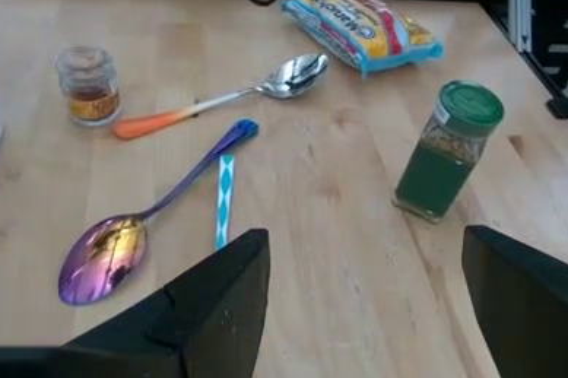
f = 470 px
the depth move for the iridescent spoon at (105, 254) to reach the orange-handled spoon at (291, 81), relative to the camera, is farther
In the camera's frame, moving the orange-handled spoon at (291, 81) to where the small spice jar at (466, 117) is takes 12.0 centimeters right, 4.6 centimeters down and 13.6 centimeters back.
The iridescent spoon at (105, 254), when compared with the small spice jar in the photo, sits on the left.
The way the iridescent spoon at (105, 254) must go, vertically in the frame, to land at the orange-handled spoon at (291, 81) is up.
